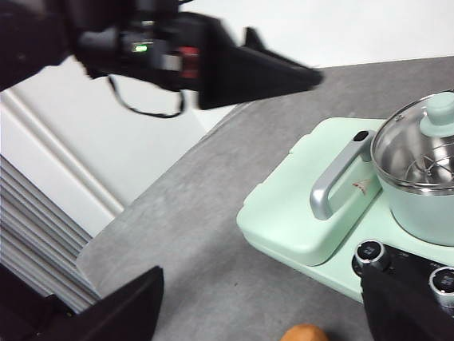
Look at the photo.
- Keeping the knob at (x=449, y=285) where it is, which way must the chrome handle be moved to reach it, right or left?
(A) right (B) left
- A
- Which direction in the image, down or up, should the chrome handle be moved toward the knob?
(A) up (B) down
- B
